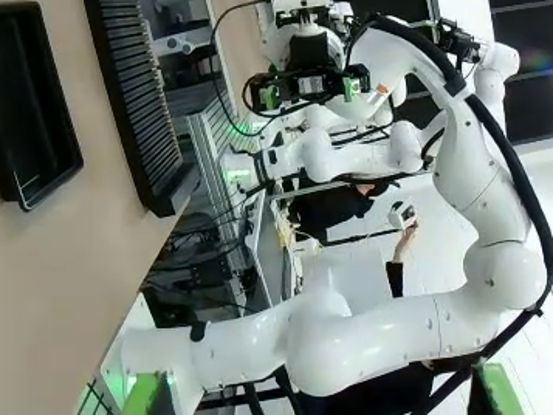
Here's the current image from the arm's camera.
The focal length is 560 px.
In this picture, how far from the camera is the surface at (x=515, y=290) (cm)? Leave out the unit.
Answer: 75.8
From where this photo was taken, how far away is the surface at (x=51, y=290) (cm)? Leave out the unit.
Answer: 52.6
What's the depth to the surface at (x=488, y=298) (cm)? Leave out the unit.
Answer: 79.2
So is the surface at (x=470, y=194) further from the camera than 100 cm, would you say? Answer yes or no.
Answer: no
